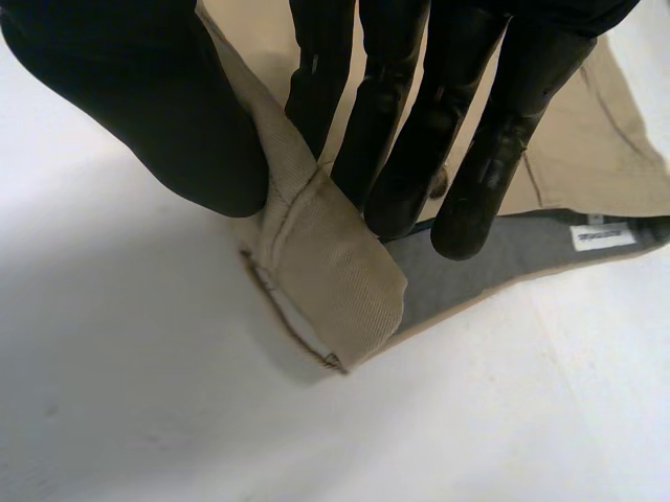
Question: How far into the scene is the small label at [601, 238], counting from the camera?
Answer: 291 millimeters

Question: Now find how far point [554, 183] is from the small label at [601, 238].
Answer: 55 millimeters

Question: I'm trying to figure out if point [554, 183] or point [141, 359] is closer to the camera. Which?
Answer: point [141, 359]

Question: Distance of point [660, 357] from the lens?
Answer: 277 millimeters

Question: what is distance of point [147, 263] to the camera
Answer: 145 millimeters

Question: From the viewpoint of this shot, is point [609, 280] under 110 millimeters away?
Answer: nope

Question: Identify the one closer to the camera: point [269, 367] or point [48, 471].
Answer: point [48, 471]

